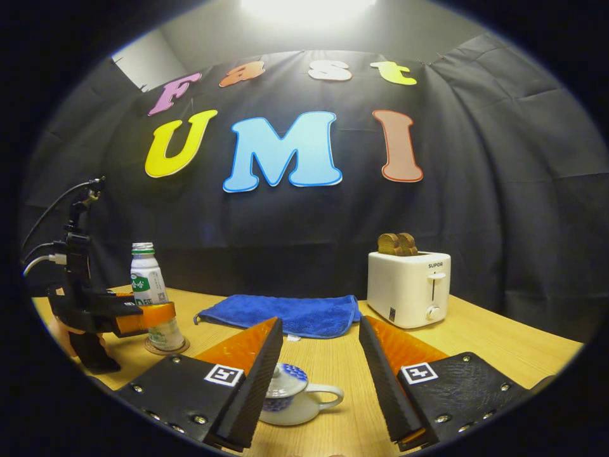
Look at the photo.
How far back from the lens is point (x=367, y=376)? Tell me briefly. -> Around 7.8 inches.
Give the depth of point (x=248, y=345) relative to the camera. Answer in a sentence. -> It's 3.9 inches away.
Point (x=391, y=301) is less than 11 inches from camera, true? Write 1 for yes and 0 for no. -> 0
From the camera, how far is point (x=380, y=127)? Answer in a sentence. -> I'd say 25.6 inches.
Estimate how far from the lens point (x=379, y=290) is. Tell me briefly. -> Around 17.6 inches.
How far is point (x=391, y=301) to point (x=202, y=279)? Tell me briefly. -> Roughly 23.3 inches.
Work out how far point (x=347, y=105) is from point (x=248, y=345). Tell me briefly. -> 34.6 inches
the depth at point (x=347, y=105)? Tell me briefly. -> Approximately 26.1 inches.
